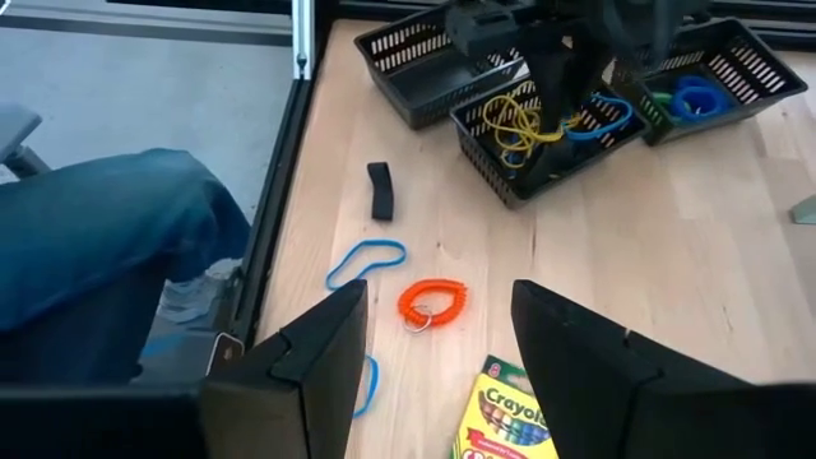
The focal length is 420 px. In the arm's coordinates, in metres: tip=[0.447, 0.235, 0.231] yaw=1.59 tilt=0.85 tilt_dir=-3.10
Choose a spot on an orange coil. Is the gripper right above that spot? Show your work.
Orange coil: pixel (431, 286)
Spot straight below the gripper: (424, 395)
Error right in the image ~ 0.008 m
Error up in the image ~ 0.088 m
Image right, in the arm's axes = (cos(yaw), sin(yaw)) = (cos(1.59), sin(1.59)) = (-0.019, 1.000)
Image up, in the arm's axes = (-sin(yaw), cos(yaw)) = (-1.000, -0.019)
Move = error right * image right + error up * image up = 0.008 * (-0.019, 1.000) + 0.088 * (-1.000, -0.019) = (-0.088, 0.006) m
Target = tip + move = (0.447, 0.235) + (-0.088, 0.006) = (0.359, 0.241) m
Distance to move = sqrt((-0.088)**2 + 0.006**2) = 0.088 m
Lined up (within 0.02 m)? 0.088 >= 0.02, so no
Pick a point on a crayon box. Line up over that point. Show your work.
Crayon box: pixel (502, 432)
Spot straight below the gripper: (424, 395)
Error right in the image ~ 0.058 m
Error up in the image ~ -0.026 m
Image right, in the arm's axes = (cos(yaw), sin(yaw)) = (cos(1.59), sin(1.59)) = (-0.019, 1.000)
Image up, in the arm's axes = (-sin(yaw), cos(yaw)) = (-1.000, -0.019)
Move = error right * image right + error up * image up = 0.058 * (-0.019, 1.000) + (-0.026) * (-1.000, -0.019) = (0.025, 0.058) m
Target = tip + move = (0.447, 0.235) + (0.025, 0.058) = (0.472, 0.293) m
Distance to move = sqrt(0.025**2 + 0.058**2) = 0.063 m
Lined up to begin with (within 0.02 m)? 0.063 >= 0.02, so no
